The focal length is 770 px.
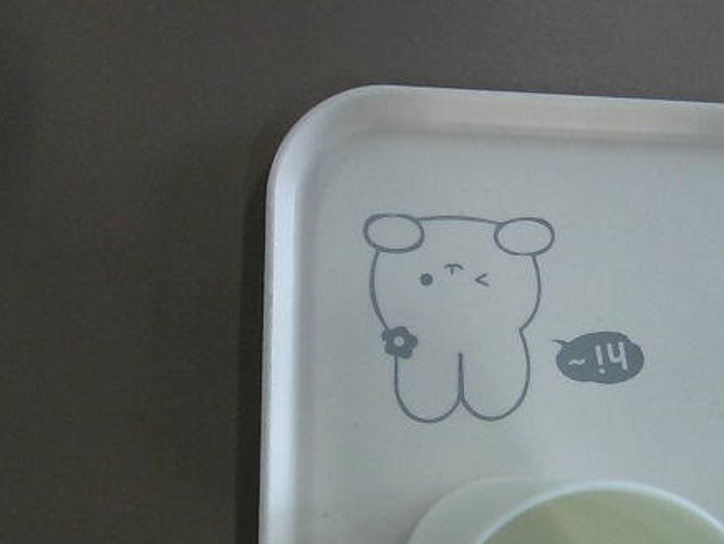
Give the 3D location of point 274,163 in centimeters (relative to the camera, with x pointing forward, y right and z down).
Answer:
(22.8, -2.6, -3.2)

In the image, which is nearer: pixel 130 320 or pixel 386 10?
pixel 130 320

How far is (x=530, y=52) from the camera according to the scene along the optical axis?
0.252 m

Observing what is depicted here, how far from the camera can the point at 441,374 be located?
0.766 ft

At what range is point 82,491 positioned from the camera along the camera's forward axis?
0.718 ft

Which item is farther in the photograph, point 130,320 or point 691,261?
point 691,261

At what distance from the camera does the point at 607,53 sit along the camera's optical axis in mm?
256

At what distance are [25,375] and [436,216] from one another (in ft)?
0.422

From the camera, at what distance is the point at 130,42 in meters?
0.237

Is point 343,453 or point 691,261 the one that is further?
point 691,261

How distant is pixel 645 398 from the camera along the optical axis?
0.787 ft

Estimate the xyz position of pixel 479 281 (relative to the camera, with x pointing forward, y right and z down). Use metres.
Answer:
(0.239, 0.037, 0.003)

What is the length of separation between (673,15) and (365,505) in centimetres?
19.1

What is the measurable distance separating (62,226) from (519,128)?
14.2 cm

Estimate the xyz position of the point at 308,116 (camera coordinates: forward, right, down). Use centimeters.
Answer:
(22.9, -1.6, -4.6)

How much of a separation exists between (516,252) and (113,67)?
135 millimetres

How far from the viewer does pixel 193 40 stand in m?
0.239

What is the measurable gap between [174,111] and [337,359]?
0.089m

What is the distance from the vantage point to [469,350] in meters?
0.235

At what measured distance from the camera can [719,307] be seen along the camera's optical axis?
24.7cm

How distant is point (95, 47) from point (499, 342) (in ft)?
0.497
